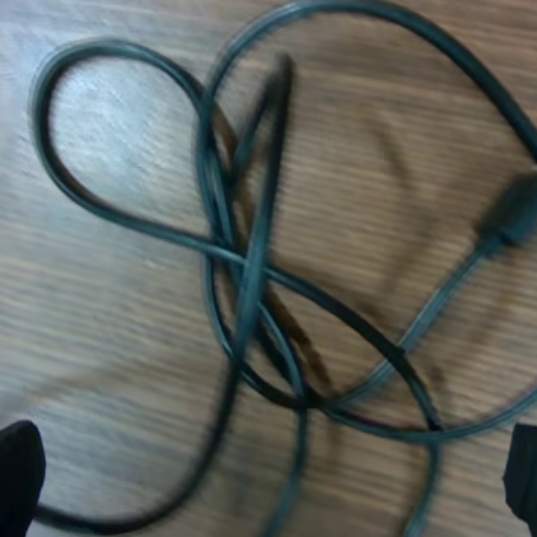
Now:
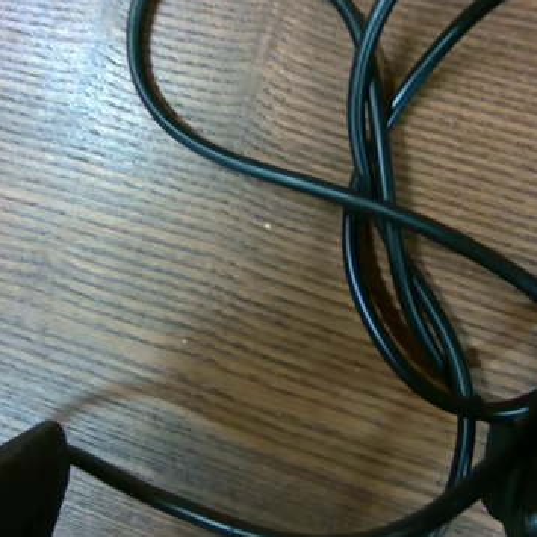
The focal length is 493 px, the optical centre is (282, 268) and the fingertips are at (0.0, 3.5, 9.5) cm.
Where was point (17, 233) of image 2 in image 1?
out of view
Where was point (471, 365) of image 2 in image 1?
[316, 367]
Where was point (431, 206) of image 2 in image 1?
[275, 242]
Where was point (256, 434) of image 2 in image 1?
[155, 432]
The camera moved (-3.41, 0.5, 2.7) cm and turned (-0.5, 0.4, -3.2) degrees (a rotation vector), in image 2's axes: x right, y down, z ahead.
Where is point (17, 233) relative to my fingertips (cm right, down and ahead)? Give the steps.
Match in image 1: out of view, so can't triangulate
Estimated depth ≈ 11.7 cm
Right of the camera = (x − centre x) × depth / focal length = (17 − 282) × 11.7 / 493 = -6.3 cm
Down from the camera = (y − centre y) × depth / focal length = (233 − 268) × 11.7 / 493 = -0.8 cm
Offset = (right, down, depth) − fingertips = (-6.3, -0.8, 11.7) − (0.0, 3.5, 9.5) = (-6.3, -4.3, 2.2) cm
Would closing now pinch that exact spot? no
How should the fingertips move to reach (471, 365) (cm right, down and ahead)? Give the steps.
Match in image 1: (316, 367)
Lens distortion: small
Without the rotation = (316, 367) rotated by (0.5, -0.4, 3.2) degrees = (307, 364)
Shift in x = 307 − 471 = -164 px
Pixels from centre = 307 − 282 = 25 px
Depth = (focal length × move right − pixels from centre × move ahead) / shift = (493 × (-3.41) − 25 × 2.7) / (-164) = (-1681.13 − 67.5) / (-164) = -1748.63 / (-164) = 10.7 cm
Right of the camera = (x − centre x) × depth / focal length = (471 − 282) × 10.7 / 493 = 4.1 cm
Down from the camera = (y − centre y) × depth / focal length = (365 − 268) × 10.7 / 493 = 2.1 cm
Offset = (right, down, depth) − fingertips = (4.1, 2.1, 10.7) − (0.0, 3.5, 9.5) = (4.1, -1.4, 1.2) cm
Would closing now pinch that exact spot? no
